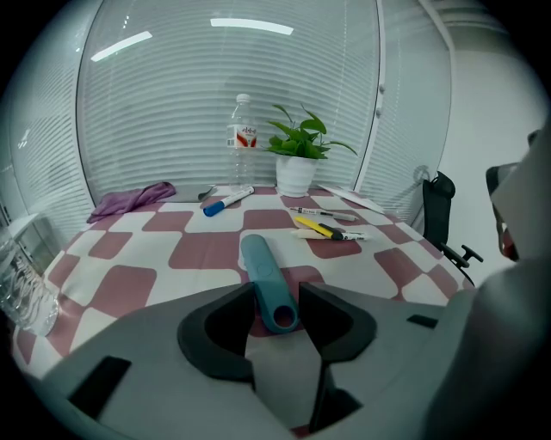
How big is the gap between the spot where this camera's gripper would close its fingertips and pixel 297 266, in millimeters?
37

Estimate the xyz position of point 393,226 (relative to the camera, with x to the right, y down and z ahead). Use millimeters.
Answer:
(282, 17, 248)

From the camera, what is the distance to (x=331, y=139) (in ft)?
1.31

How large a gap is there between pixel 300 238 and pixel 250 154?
22.4cm

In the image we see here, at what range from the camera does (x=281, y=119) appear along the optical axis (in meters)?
0.33

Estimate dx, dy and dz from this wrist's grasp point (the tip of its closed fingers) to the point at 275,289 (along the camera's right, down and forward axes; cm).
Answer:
(-0.8, 0.8, -0.5)

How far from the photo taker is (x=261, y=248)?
0.14 metres

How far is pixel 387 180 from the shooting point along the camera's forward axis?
0.57 metres

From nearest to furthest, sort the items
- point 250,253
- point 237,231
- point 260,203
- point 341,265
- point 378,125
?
point 250,253
point 341,265
point 237,231
point 260,203
point 378,125

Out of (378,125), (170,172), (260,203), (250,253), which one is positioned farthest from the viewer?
(378,125)

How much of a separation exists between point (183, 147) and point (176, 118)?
90 mm

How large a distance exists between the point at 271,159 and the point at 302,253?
0.34 m

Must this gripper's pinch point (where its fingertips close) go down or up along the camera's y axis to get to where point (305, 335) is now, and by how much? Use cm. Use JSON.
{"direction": "down", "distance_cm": 3.9}

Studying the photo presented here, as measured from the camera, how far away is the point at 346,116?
0.36 metres

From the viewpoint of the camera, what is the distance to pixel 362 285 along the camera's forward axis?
12.2 centimetres

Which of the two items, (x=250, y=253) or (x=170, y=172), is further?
(x=170, y=172)

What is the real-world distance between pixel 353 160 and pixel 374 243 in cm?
42.3

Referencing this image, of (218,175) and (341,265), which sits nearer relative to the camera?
(341,265)

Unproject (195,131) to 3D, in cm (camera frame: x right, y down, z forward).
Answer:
(-22.8, -25.0, 29.3)

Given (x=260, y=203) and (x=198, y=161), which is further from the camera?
(x=198, y=161)

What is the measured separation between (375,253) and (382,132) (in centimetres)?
58.3

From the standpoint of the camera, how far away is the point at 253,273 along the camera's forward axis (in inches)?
4.24

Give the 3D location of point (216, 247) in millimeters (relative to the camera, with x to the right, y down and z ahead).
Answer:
(-76, 37, 155)

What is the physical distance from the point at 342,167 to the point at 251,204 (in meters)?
0.41

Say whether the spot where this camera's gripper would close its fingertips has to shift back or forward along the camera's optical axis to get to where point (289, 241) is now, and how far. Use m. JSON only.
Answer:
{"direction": "forward", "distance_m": 0.070}

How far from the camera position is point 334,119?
14.34 inches

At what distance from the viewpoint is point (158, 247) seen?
13.7 cm
